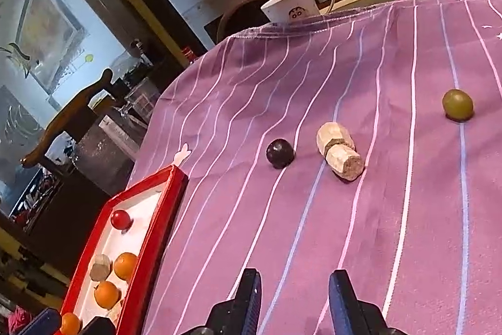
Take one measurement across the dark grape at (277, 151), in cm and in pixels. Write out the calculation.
Actual size: about 2.9 cm
Opposite edges: (269, 143), (290, 164)
Size in the image = sqrt((290 - 269)^2 + (164 - 143)^2) = 30 px
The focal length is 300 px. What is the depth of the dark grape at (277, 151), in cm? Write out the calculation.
Distance from the camera = focal length * actual size / size in the image = 300 * 2.9 / 30 = 29.0 cm
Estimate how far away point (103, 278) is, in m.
0.35
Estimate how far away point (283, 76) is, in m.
0.45
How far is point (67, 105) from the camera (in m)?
0.71
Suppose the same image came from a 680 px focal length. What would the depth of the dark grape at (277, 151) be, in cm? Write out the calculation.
Distance from the camera = focal length * actual size / size in the image = 680 * 2.9 / 30 = 65.7 cm
